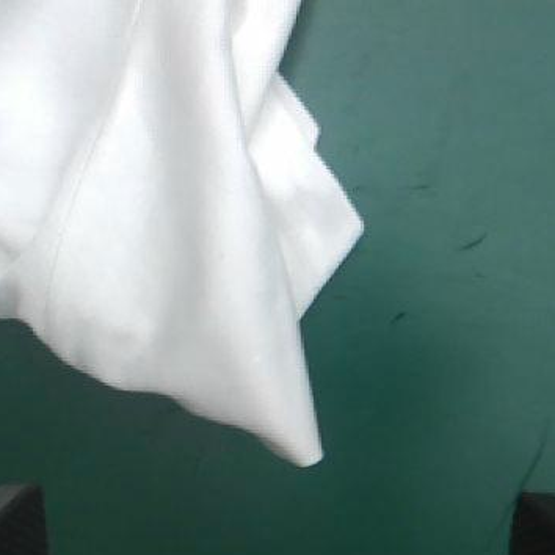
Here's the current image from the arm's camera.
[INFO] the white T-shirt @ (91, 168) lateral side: left
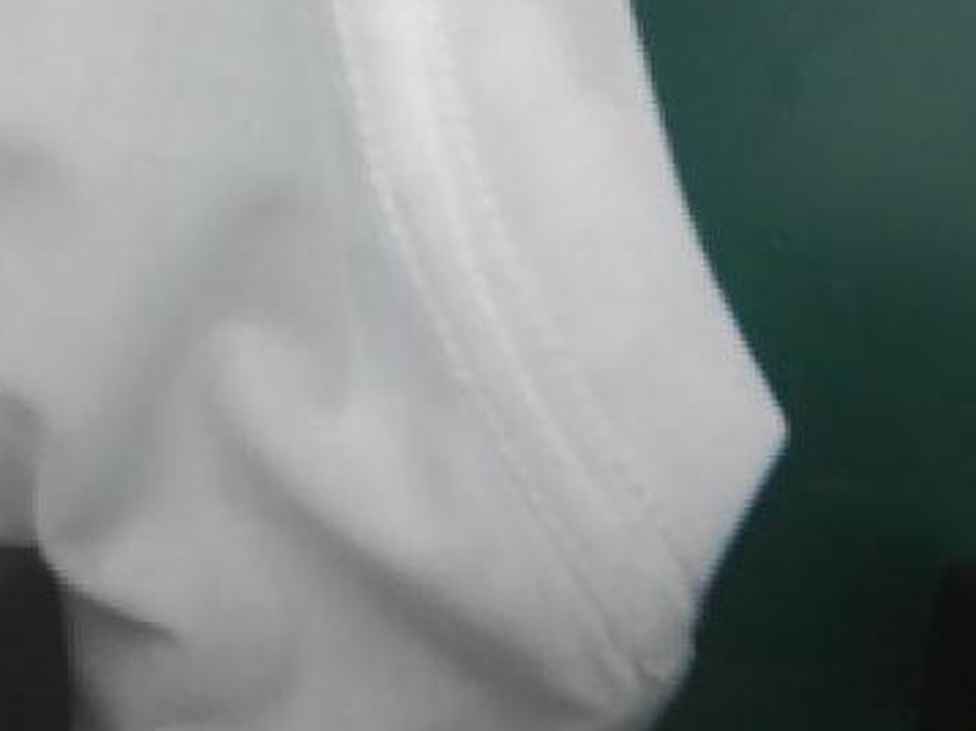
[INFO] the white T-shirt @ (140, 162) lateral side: left
